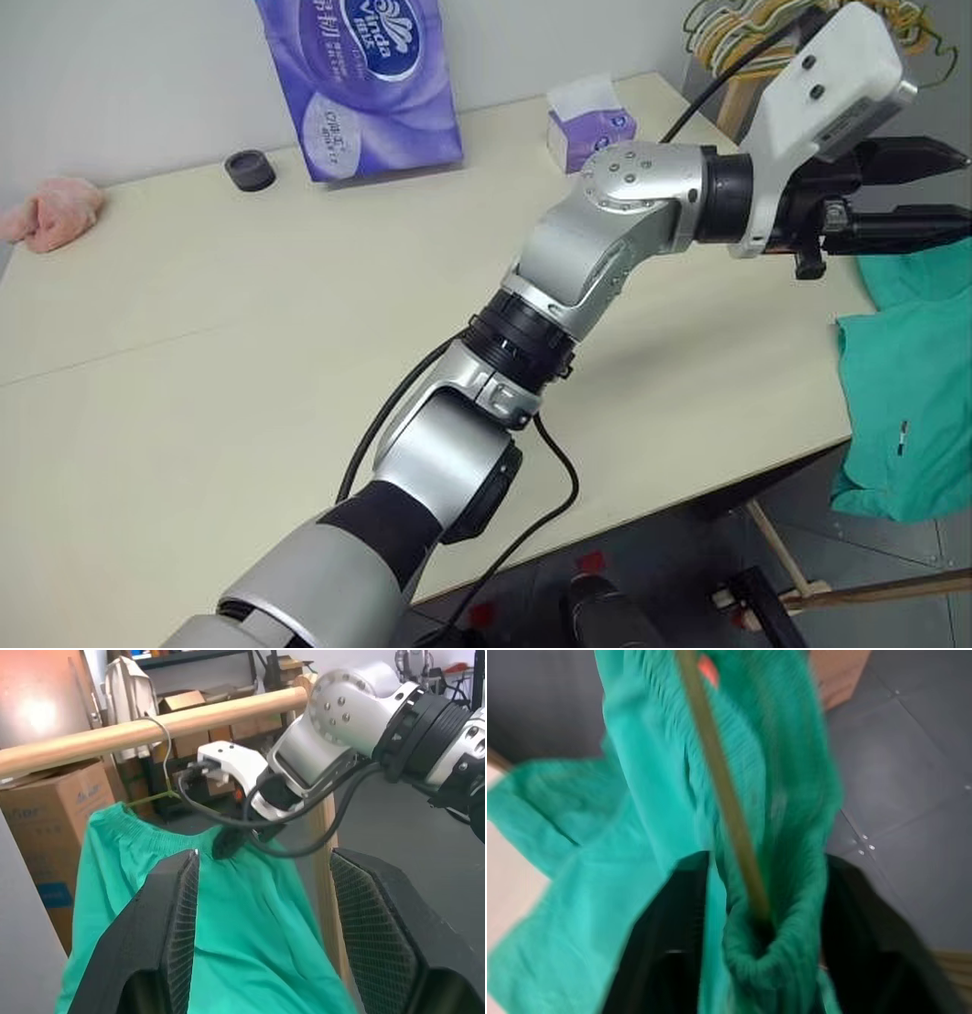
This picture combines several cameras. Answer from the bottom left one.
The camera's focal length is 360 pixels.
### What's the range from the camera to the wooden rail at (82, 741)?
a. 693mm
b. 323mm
b. 323mm

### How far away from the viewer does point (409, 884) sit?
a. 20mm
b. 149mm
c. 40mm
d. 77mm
d. 77mm

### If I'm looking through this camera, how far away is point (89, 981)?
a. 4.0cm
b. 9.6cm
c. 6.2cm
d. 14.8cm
c. 6.2cm

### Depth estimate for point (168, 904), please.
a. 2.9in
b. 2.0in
a. 2.9in

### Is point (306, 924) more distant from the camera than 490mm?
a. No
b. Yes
a. No

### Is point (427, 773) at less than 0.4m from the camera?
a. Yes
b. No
a. Yes

